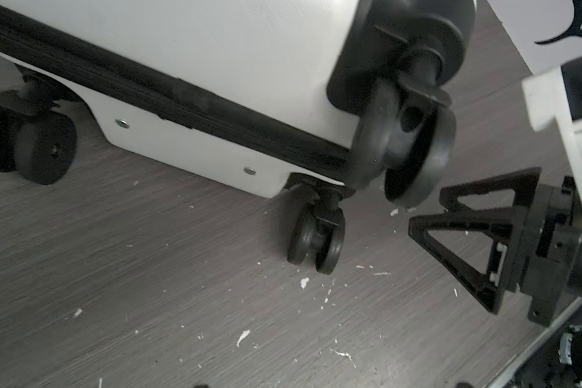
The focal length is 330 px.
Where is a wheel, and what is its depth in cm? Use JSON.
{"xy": [46, 139], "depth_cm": 25.4}
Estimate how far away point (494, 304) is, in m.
0.218
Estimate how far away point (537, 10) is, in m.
0.580
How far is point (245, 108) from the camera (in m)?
0.207
